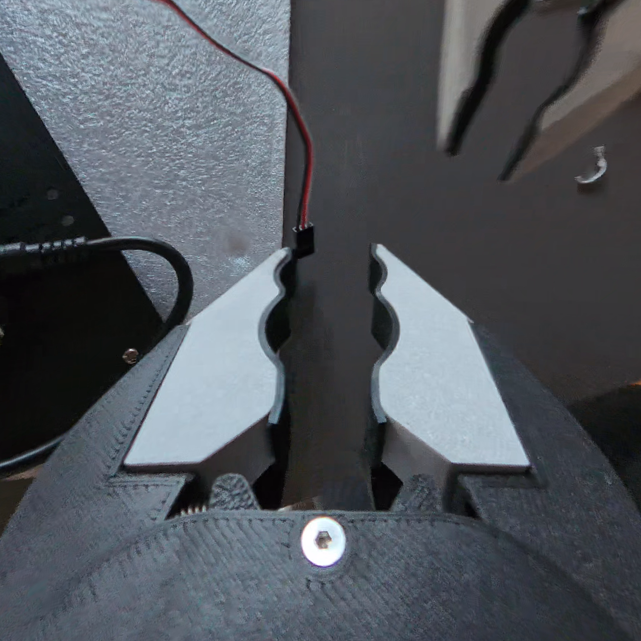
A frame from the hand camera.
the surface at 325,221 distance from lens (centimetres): 15.7
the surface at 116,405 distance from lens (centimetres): 7.8
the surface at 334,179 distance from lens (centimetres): 15.8
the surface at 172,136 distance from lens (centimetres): 13.8
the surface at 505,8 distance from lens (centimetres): 9.3
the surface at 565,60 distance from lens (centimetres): 19.0
